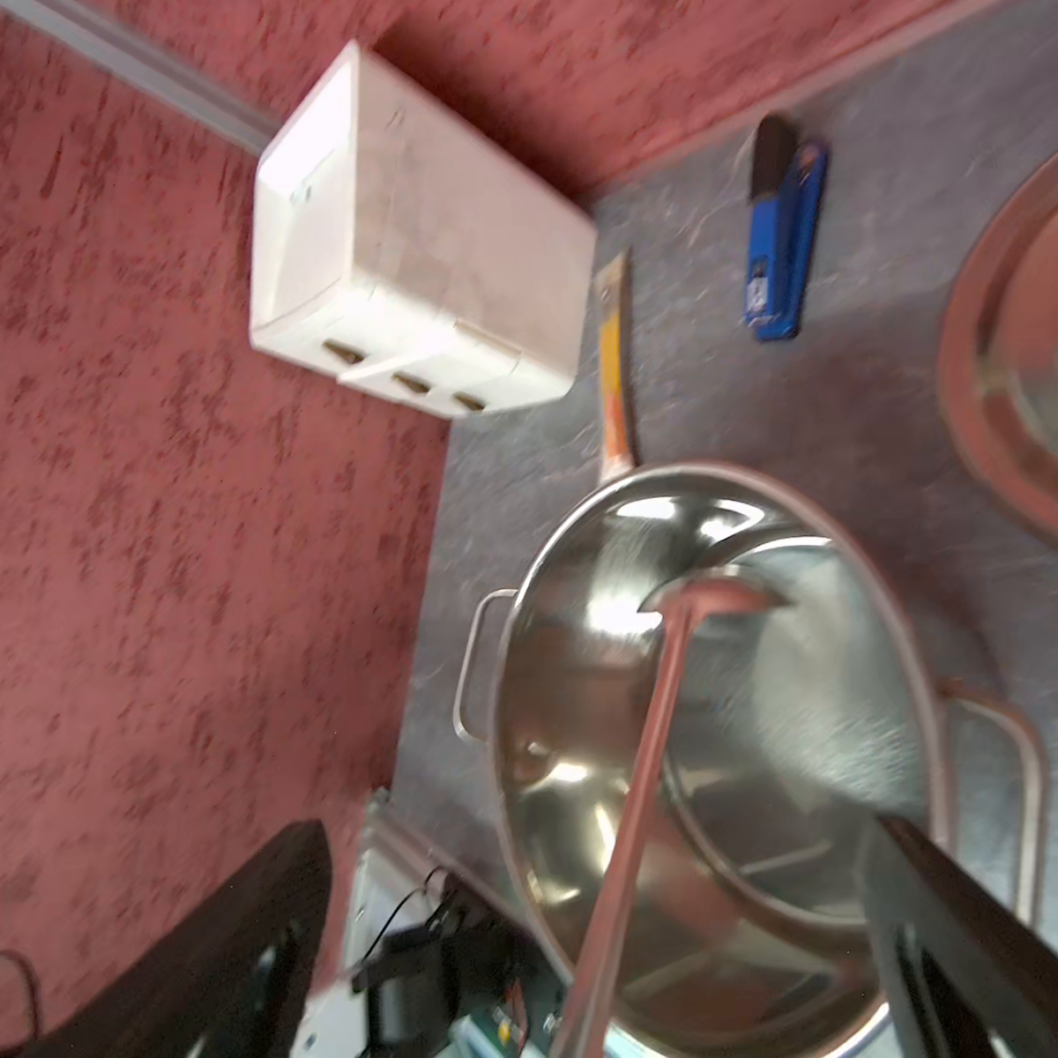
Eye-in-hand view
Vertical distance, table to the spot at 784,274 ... 0.03 m.
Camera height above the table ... 0.42 m.
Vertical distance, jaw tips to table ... 0.34 m.
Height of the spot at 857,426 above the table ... 0.00 m.
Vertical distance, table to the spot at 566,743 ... 0.12 m.
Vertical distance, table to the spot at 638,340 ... 0.00 m.
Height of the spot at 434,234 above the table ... 0.19 m.
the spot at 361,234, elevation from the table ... 0.25 m.
